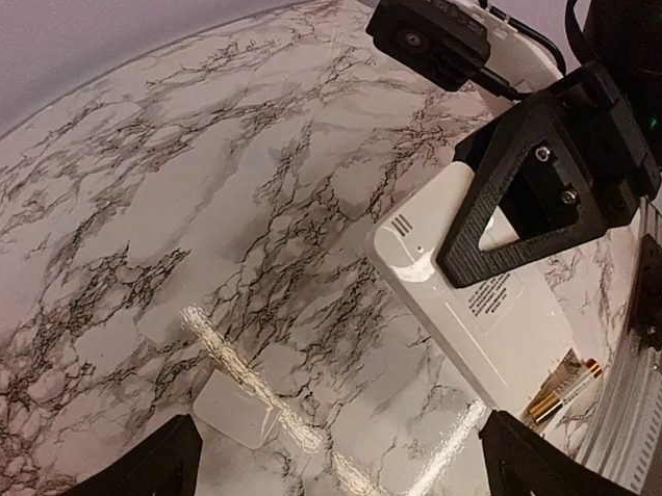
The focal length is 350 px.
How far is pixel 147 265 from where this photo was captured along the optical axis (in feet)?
0.86

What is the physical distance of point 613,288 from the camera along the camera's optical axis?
0.34 metres

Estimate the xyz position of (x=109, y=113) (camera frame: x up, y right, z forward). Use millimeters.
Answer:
(160, -262, 341)

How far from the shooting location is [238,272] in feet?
0.90

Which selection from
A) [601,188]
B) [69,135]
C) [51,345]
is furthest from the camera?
[69,135]

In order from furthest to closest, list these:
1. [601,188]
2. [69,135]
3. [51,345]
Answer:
1. [69,135]
2. [51,345]
3. [601,188]

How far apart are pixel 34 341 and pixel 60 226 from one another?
0.364 ft

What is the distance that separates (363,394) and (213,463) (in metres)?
0.12

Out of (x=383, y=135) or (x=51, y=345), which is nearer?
(x=51, y=345)

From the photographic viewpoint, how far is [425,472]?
21.6 centimetres

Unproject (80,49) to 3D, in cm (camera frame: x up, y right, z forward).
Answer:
(27.2, -34.2, 34.3)

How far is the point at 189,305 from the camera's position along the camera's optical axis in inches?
9.94

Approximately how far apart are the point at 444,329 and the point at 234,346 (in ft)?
0.56

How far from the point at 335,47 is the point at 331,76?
8.9 cm

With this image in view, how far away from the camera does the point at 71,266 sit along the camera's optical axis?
0.25 m

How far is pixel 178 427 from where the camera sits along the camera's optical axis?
0.08 meters

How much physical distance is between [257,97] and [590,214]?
0.37m

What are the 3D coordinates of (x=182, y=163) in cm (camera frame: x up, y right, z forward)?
(8.3, -14.5, 31.8)

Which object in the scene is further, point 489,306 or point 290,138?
point 290,138

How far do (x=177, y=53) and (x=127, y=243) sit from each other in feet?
1.02

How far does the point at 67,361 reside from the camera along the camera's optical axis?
0.21 metres

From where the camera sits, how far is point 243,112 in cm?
36.6

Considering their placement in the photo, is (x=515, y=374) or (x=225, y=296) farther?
(x=225, y=296)
